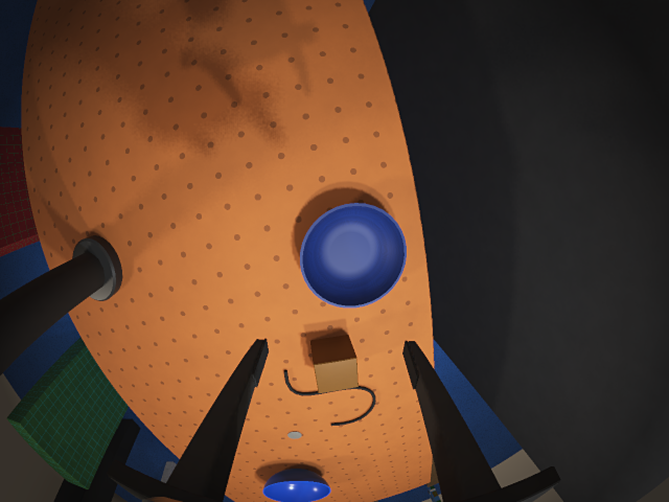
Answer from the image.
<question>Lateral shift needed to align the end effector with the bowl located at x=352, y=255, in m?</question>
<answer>Right 0.018 m.</answer>
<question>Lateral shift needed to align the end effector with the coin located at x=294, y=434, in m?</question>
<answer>Left 0.075 m.</answer>
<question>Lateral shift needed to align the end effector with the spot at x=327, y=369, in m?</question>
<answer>Left 0.010 m.</answer>
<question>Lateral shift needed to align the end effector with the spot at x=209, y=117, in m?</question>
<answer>Left 0.142 m.</answer>
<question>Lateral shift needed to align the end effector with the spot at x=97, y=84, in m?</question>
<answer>Left 0.319 m.</answer>
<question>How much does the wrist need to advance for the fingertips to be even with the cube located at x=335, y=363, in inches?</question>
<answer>Approximately 5.7 in.</answer>
